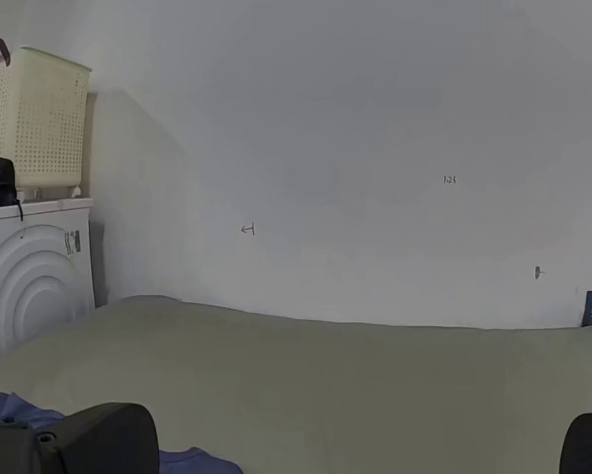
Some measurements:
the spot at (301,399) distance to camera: 646 millimeters
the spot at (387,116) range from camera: 1058 millimeters
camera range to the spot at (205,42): 1156 millimeters
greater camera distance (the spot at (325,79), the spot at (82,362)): the spot at (325,79)
